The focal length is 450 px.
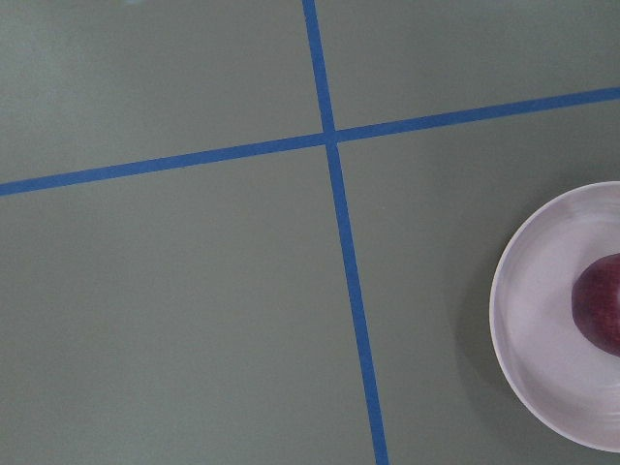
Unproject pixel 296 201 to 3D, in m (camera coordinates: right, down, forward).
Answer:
(-0.011, -0.026, 0.364)

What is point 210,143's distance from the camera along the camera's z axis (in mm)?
367

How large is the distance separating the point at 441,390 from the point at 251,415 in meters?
0.152

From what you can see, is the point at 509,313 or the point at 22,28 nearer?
the point at 509,313

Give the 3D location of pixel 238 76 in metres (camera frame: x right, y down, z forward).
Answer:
(-0.058, -0.130, 0.369)

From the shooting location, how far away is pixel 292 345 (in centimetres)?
35.8

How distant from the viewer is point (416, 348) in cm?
35.8

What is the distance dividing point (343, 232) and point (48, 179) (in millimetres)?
244

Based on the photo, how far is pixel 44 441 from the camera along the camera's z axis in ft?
1.174

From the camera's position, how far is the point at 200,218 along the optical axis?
1.195 feet

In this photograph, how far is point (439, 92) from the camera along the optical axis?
0.367m

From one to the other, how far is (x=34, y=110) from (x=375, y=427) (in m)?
0.378

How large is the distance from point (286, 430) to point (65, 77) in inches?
13.39

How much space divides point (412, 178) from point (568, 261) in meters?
0.137

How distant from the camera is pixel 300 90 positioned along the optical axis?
368 mm

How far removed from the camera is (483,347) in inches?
14.06

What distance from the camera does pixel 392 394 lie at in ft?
1.170

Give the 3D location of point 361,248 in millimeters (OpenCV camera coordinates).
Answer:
(42, 11, 362)

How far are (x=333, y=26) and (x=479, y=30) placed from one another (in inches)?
4.71
